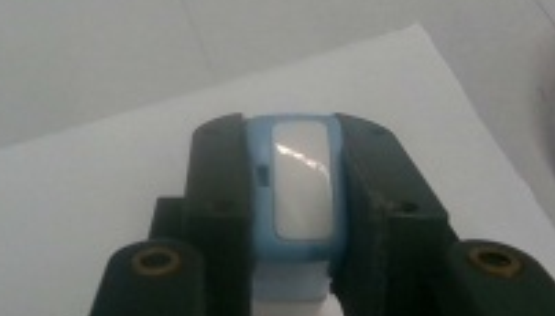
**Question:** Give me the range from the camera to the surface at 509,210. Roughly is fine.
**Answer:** The depth is 141 millimeters.

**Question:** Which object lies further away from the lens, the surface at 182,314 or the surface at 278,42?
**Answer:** That's the surface at 278,42.

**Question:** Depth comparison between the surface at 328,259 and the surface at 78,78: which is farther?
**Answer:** The surface at 78,78 is the more distant one.

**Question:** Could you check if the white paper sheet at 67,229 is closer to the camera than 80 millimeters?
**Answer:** no

